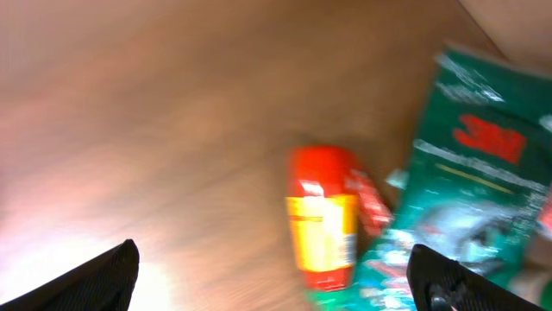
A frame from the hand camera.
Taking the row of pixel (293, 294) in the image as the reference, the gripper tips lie above it.
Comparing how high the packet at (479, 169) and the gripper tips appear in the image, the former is higher.
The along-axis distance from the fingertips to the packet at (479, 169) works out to 16.9cm.
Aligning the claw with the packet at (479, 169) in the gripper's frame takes 20.0cm right and 5.4cm down.
